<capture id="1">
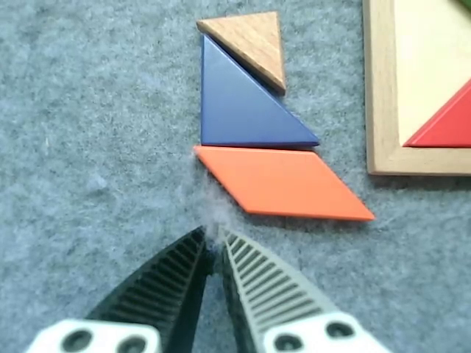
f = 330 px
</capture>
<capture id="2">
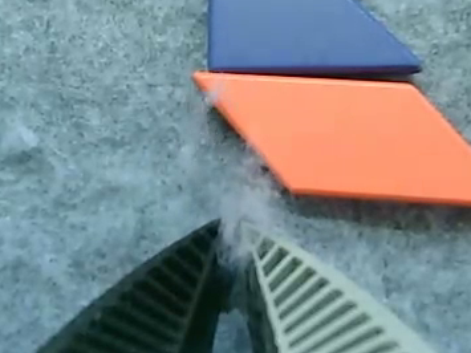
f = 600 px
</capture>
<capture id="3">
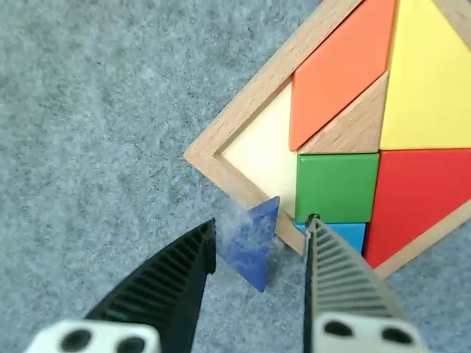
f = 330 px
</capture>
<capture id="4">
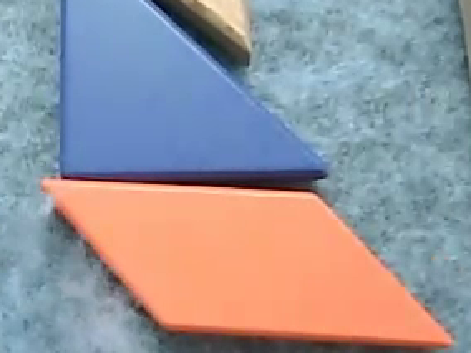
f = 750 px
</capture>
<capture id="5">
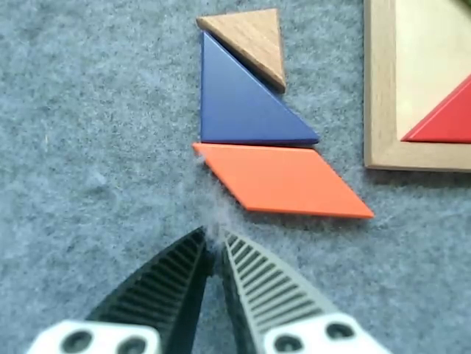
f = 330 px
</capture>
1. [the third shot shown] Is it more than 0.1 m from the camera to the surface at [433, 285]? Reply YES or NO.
YES.
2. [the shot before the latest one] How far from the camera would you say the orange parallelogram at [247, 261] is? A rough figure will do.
Around 0.13 m.
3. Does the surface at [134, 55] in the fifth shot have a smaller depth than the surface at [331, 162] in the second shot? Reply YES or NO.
NO.
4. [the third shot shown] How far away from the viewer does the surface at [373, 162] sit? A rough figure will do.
Around 0.14 m.
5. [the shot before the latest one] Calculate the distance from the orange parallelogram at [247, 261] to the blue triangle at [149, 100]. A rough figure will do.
Around 0.03 m.
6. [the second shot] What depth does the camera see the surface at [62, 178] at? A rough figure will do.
Around 0.14 m.
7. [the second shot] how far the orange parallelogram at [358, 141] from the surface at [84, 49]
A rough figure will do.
Around 0.07 m.
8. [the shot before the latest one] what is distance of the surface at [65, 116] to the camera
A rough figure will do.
Around 0.13 m.
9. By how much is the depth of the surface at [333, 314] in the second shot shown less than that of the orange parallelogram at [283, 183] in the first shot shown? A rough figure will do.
0.03 m.
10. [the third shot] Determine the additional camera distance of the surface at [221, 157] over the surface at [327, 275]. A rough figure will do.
Around 0.06 m.
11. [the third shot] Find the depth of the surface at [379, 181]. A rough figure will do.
Around 0.15 m.
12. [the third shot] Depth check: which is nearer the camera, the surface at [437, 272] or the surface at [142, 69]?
The surface at [142, 69].
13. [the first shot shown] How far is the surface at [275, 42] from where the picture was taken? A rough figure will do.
Around 0.13 m.
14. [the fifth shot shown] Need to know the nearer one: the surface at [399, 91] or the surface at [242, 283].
The surface at [242, 283].
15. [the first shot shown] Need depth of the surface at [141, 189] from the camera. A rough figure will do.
Around 0.14 m.
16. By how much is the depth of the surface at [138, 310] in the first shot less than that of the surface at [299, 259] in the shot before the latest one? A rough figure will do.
0.04 m.
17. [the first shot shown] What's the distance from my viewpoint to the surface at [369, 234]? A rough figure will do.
Around 0.13 m.
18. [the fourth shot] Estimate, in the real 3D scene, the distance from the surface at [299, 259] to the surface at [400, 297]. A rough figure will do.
Around 0.02 m.
